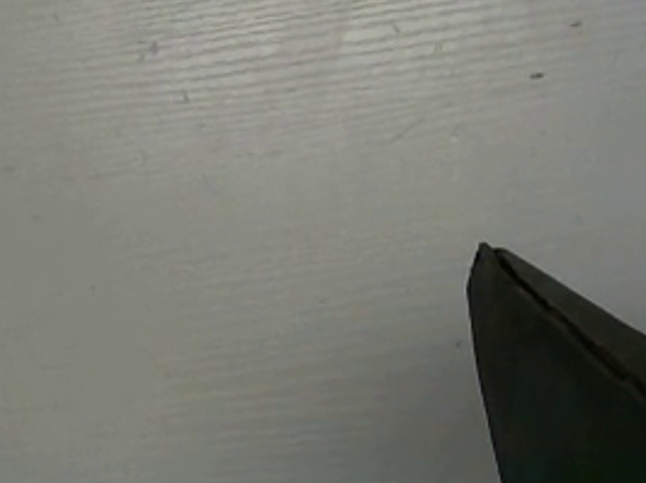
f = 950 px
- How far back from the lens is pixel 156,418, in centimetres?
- 37 centimetres.
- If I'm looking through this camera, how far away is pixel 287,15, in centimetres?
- 34 centimetres.
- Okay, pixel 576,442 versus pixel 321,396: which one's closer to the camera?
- Pixel 576,442.
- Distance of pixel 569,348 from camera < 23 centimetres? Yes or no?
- Yes.
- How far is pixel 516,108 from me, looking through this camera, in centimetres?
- 33 centimetres.
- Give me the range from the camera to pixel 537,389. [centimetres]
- 12 centimetres.
